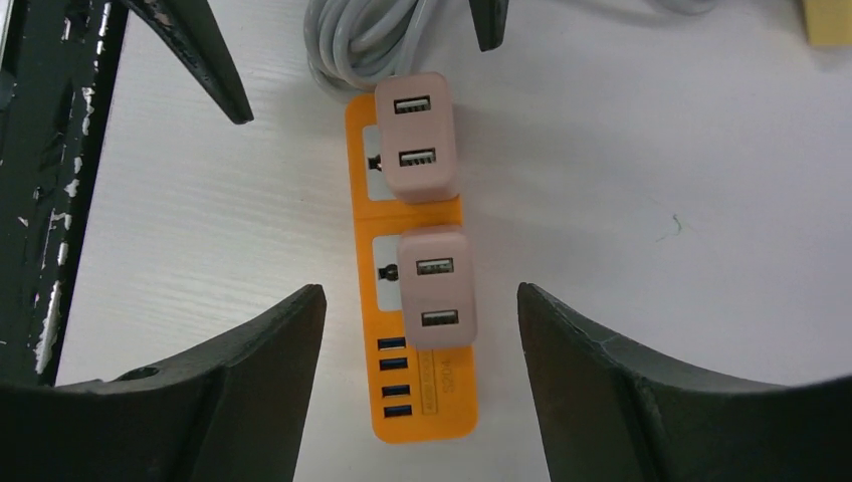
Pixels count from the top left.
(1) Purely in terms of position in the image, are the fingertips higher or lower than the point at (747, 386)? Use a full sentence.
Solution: In the image, the fingertips appear higher than the point at (747, 386).
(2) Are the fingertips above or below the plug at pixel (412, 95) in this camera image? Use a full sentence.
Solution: In the camera image, the fingertips are below the plug at pixel (412, 95).
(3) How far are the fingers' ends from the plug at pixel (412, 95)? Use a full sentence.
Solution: The distance separating the plug at pixel (412, 95) from the fingertips is 6.7 cm.
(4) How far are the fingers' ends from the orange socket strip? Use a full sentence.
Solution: The distance separating the orange socket strip from the fingertips is 6.4 cm.
